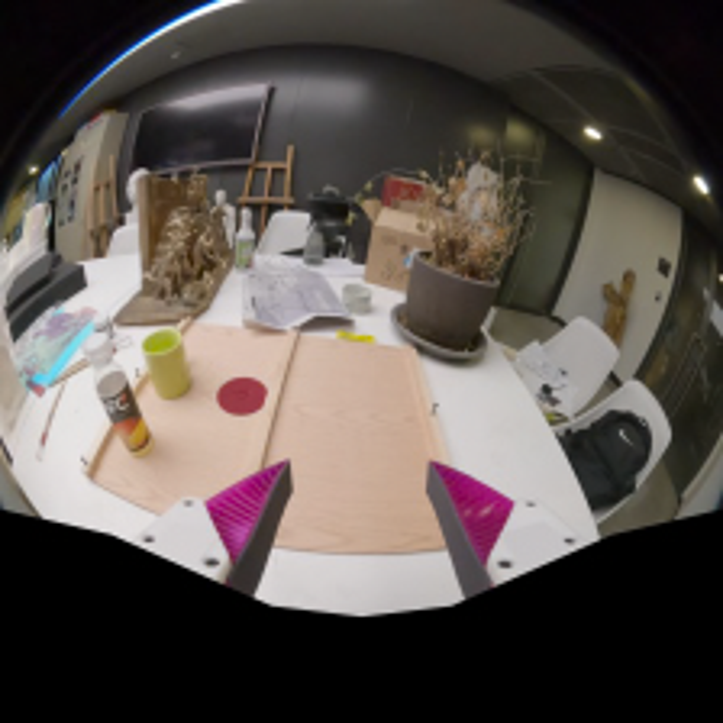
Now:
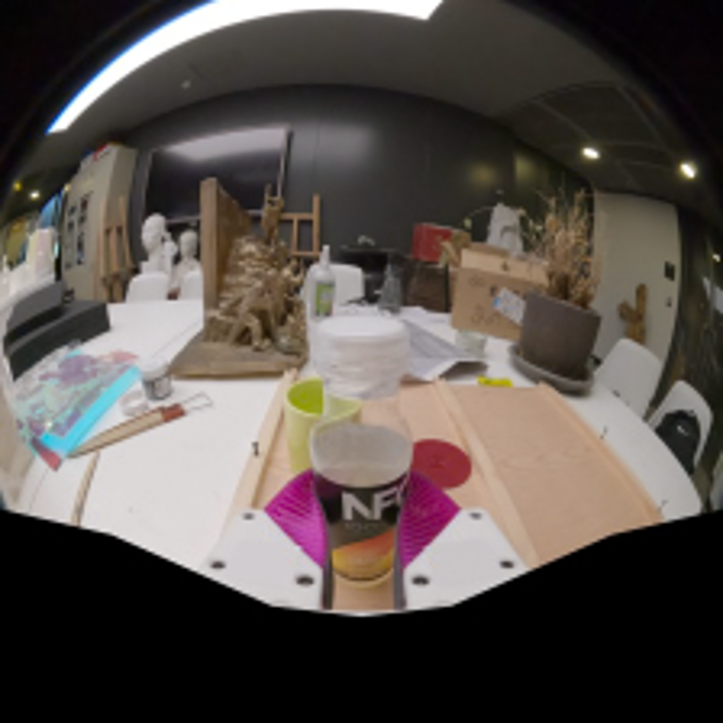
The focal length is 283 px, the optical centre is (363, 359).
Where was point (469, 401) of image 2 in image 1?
[311, 352]
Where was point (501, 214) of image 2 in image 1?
[478, 174]
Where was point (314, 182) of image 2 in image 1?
[292, 132]
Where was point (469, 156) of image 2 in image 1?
[456, 115]
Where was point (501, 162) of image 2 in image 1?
[495, 127]
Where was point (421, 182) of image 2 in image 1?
[399, 136]
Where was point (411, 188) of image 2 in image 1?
[388, 141]
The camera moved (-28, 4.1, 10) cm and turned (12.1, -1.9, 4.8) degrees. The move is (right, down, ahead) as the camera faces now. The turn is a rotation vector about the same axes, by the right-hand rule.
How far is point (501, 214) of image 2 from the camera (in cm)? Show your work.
Same point in image 1: (478, 174)
Lens distortion: too large to triangulate
Depth by eye ~ 194.4 cm
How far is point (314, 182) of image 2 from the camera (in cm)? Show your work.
Same point in image 1: (292, 132)
Lens distortion: too large to triangulate
Depth by eye ~ 205.3 cm
